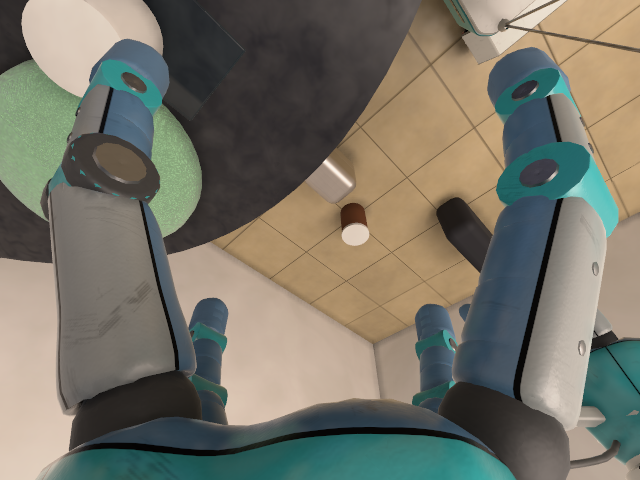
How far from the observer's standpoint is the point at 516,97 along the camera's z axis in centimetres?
7.5

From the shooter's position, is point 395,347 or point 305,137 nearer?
point 305,137

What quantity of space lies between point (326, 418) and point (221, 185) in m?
0.56

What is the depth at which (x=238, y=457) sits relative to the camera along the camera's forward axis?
34 millimetres

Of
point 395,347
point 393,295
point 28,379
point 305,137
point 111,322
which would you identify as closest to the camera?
point 111,322

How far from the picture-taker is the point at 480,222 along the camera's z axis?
1.42 m

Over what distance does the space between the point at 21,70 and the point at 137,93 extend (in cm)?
50.1

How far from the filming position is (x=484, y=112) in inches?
47.93

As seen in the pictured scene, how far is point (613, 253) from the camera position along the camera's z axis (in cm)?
149.4

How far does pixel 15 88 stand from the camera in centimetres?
41.1

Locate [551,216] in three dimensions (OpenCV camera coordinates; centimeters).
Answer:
(3.6, -0.4, 5.2)

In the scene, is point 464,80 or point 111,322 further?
point 464,80

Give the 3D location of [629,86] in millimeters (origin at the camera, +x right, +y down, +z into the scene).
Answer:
(1068, -530, 1161)

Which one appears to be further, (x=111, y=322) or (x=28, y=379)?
(x=28, y=379)

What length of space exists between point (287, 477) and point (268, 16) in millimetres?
476

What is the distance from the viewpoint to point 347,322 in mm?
2046

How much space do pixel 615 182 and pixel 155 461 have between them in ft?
6.18

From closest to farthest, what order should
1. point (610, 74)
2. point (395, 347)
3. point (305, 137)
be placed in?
1. point (305, 137)
2. point (610, 74)
3. point (395, 347)

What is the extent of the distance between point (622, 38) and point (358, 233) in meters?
1.06

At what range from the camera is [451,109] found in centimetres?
121.0

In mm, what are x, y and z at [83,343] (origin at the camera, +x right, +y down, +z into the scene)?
(-31, 13, 43)

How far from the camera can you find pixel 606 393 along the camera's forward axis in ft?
0.59

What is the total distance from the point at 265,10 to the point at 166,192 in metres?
0.28
